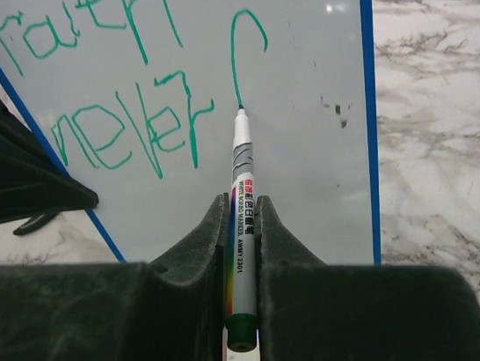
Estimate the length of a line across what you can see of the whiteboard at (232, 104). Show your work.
Actual size ≈ 21.1 cm
Edges: (16, 104), (374, 104)
Apparent size = 374 − 16 = 358 px
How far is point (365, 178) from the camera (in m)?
0.23
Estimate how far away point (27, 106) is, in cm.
20.5
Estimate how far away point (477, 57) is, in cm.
41.0
